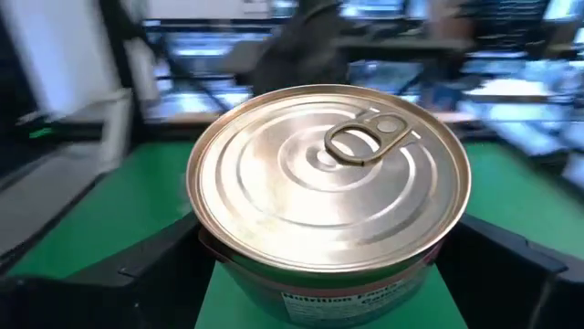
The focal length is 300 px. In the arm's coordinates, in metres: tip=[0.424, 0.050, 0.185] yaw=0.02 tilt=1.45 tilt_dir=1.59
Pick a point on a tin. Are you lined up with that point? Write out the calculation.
Tin: pixel (329, 183)
Where the gripper would land if lowered vertically: (325, 215)
Error right in the image ~ 0.000 m
Error up in the image ~ -0.013 m (measured in the arm's xy plane; from this camera angle, the point appears above the landing spot)
Image right, in the arm's axes = (cos(yaw), sin(yaw)) = (cos(0.02), sin(0.02)) = (1.000, 0.020)
Image up, in the arm's axes = (-sin(yaw), cos(yaw)) = (-0.020, 1.000)
Move = error right * image right + error up * image up = 0.000 * (1.000, 0.020) + (-0.013) * (-0.020, 1.000) = (0.000, -0.013) m
Goal = tip + move = (0.424, 0.050) + (0.000, -0.013) = (0.424, 0.037) m
Distance to move = sqrt(0.000**2 + (-0.013)**2) = 0.013 m
Lined up (within 0.02 m)? 0.013 < 0.02, so yes
